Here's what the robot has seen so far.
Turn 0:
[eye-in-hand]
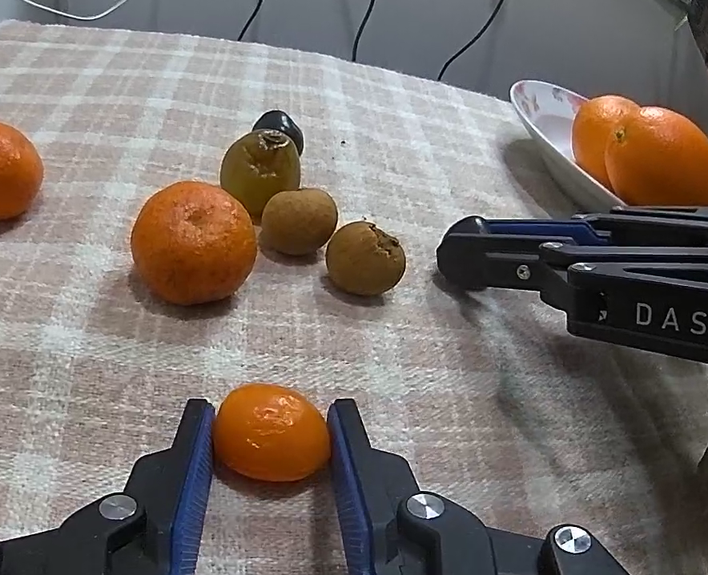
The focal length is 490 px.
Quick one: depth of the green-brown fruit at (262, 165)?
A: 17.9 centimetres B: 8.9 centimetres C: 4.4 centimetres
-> A
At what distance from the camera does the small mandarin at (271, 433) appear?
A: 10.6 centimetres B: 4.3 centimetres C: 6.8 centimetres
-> A
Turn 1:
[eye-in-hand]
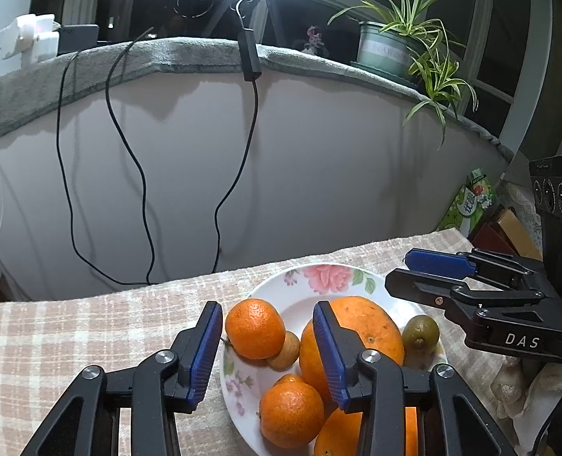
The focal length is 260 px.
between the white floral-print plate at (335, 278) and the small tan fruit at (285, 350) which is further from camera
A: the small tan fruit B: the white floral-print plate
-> B
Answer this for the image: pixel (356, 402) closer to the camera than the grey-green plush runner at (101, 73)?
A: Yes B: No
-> A
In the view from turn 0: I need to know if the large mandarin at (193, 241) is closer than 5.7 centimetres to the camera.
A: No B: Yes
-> A
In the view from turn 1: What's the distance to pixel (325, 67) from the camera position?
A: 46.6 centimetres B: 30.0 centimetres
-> B
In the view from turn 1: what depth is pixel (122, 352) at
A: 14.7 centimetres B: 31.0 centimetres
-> A
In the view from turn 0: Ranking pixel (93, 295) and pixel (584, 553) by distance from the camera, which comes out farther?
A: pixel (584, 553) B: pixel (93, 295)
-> B
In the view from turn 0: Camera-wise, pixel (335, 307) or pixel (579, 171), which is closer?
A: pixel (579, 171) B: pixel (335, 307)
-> B
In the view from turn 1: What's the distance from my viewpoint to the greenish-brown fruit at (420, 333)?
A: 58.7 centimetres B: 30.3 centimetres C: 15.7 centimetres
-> C
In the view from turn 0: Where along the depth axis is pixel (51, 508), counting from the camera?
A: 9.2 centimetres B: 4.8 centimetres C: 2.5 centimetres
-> A
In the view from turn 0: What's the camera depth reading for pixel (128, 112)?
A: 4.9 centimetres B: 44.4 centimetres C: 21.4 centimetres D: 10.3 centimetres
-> C
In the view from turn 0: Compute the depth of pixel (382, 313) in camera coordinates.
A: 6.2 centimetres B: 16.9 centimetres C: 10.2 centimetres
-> B
